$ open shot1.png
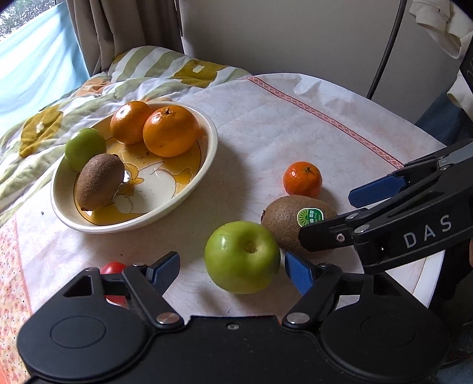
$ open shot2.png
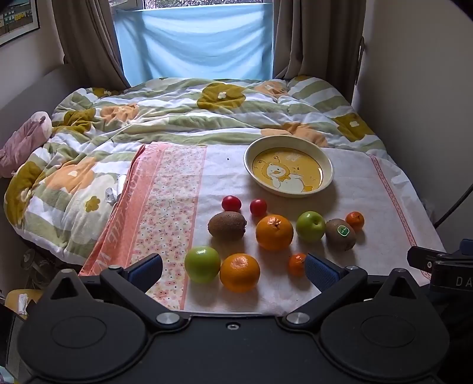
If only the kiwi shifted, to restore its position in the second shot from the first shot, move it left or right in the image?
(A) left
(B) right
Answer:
B
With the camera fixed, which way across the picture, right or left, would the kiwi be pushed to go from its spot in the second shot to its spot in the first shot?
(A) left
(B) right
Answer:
A
